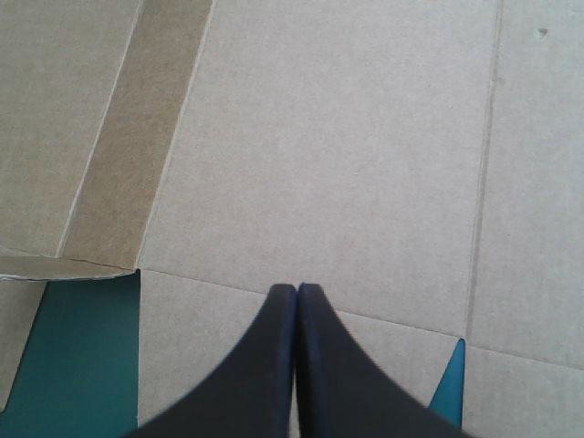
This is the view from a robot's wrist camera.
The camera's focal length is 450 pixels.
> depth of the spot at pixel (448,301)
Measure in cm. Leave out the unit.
23.4
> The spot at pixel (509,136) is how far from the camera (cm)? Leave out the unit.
25.2
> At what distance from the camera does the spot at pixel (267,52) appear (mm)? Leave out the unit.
312
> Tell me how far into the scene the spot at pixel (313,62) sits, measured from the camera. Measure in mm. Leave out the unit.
300
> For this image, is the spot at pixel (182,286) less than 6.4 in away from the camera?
no
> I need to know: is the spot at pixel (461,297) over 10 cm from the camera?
yes
